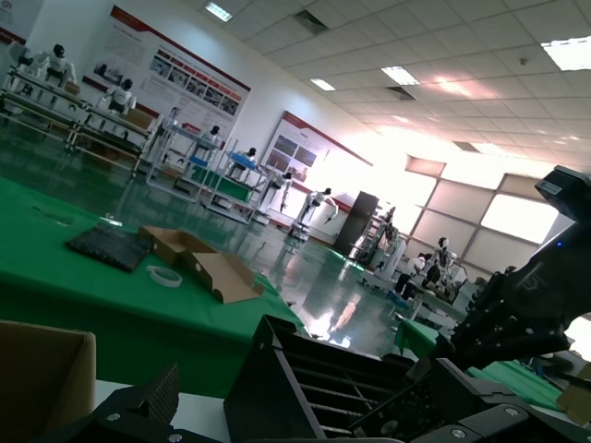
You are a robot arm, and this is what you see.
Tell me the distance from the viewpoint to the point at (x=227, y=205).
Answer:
7.01 meters
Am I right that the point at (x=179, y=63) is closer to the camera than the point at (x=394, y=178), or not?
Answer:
yes
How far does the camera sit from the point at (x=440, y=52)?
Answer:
4.87 meters
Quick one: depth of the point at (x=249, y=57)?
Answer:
7.65 meters
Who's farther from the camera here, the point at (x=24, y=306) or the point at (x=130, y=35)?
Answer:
the point at (x=130, y=35)
